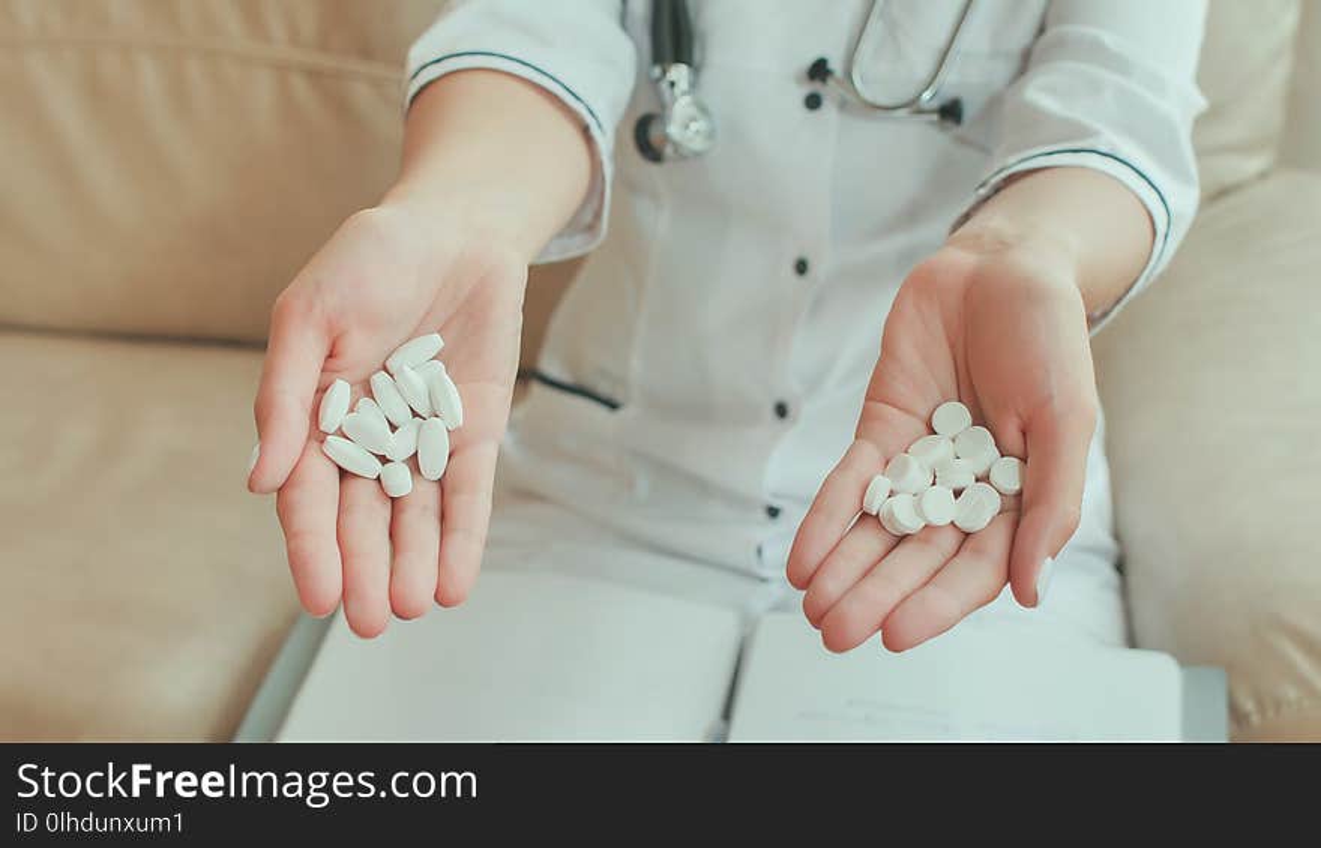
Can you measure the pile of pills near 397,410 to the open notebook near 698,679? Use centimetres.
About 18.8 centimeters
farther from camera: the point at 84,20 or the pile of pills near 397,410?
The point at 84,20
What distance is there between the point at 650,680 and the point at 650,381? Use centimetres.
About 14.2 centimeters
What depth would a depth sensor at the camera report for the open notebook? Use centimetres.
About 85.6 centimeters
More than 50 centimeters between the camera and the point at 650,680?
Yes
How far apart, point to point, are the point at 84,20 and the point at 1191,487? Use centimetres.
About 60.9 centimeters
